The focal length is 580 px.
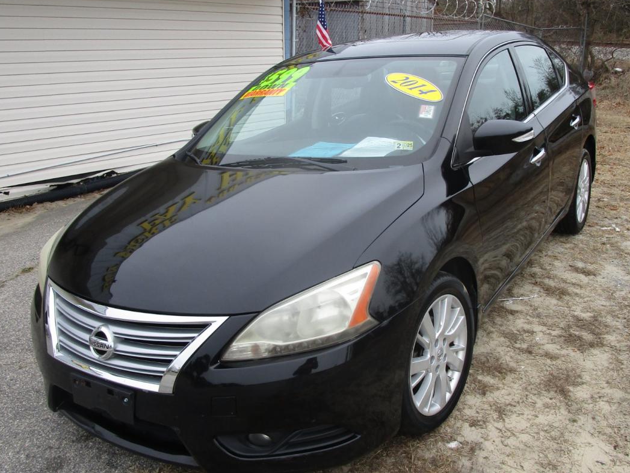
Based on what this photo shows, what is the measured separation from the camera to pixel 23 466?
248cm

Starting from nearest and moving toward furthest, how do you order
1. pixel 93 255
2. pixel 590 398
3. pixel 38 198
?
pixel 93 255 → pixel 590 398 → pixel 38 198

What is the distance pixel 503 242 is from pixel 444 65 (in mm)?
994

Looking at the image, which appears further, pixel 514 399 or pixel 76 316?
pixel 514 399

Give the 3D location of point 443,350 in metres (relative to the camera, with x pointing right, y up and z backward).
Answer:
(0.55, -0.49, -2.45)

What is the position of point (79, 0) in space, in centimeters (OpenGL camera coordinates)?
(-265, 266, -677)

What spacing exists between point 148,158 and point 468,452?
21.1 ft

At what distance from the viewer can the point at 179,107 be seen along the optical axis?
806 centimetres

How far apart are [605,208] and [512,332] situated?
3184 millimetres

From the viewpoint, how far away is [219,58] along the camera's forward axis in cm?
843

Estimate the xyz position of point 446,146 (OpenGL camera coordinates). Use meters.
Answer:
(0.61, 0.42, -2.70)

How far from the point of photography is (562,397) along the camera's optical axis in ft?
9.12

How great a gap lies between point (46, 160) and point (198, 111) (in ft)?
7.42

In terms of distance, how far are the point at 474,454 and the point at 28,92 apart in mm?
6099

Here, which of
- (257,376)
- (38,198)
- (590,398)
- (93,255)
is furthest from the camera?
(38,198)

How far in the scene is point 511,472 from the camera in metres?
2.30

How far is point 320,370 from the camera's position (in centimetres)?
192

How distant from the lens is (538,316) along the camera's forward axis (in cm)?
363

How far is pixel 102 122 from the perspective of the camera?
285 inches

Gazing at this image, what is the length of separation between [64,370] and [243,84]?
23.6ft

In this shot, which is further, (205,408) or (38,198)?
(38,198)

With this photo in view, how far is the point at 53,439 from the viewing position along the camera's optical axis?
264 centimetres
